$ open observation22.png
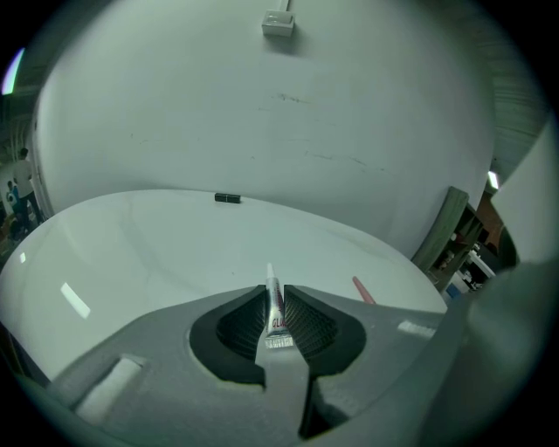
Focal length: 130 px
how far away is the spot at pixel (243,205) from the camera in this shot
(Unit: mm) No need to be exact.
366

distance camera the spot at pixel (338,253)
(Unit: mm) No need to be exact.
243

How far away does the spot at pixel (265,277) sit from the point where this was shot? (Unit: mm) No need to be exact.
177

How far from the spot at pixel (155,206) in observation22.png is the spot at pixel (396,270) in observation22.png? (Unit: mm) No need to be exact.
610

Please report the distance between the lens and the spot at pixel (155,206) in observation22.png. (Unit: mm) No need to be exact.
287

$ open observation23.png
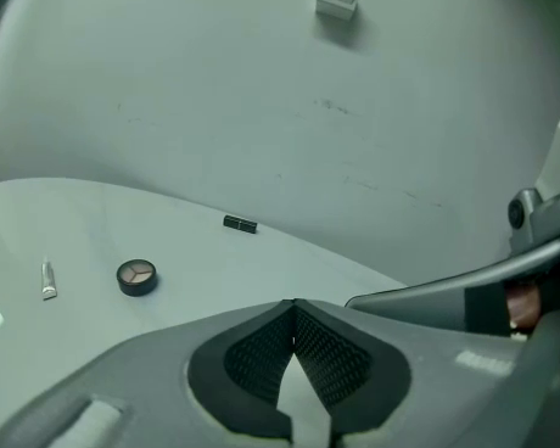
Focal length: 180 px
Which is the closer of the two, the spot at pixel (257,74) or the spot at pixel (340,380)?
spot at pixel (340,380)

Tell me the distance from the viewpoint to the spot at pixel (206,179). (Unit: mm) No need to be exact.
443

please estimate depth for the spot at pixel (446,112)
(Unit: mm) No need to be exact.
321

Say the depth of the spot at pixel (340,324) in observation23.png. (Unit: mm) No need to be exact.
76

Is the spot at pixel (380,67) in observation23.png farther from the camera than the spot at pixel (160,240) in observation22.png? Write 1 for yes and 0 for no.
1

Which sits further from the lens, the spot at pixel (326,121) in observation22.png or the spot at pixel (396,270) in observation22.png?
spot at pixel (326,121) in observation22.png

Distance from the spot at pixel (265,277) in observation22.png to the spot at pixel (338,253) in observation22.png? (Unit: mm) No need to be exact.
153

